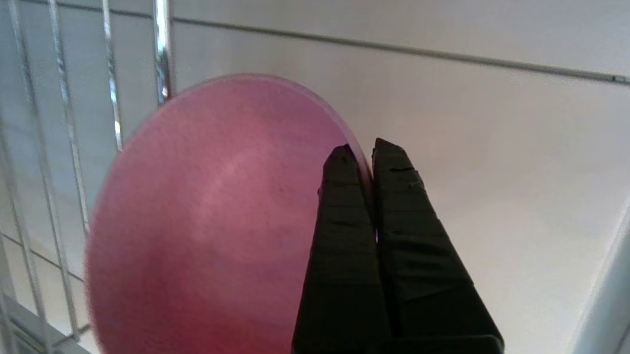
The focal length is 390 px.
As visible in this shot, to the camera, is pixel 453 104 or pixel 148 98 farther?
pixel 148 98

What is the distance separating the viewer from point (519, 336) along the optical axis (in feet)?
0.716

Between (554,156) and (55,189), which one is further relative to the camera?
(55,189)

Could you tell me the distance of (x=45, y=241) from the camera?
0.491 m

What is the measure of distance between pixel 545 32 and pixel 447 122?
0.060 metres

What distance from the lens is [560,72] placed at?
0.168m

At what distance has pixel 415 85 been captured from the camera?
0.205 meters

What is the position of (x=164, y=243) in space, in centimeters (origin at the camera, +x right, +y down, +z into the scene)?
(-6.5, 2.9, 17.1)

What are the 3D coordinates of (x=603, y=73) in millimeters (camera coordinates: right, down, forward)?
(123, -44, 160)

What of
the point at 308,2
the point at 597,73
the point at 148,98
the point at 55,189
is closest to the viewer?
the point at 597,73

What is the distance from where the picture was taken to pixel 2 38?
408 millimetres

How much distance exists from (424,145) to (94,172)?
13.52 inches

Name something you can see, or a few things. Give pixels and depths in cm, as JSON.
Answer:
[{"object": "pink bowl", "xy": [210, 228], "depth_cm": 17.6}]

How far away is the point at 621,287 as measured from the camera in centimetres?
18.3

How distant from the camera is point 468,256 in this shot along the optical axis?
8.67 inches

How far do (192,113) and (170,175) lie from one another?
2.9cm

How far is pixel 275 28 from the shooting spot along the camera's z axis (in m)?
0.237

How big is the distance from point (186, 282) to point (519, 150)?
0.552ft
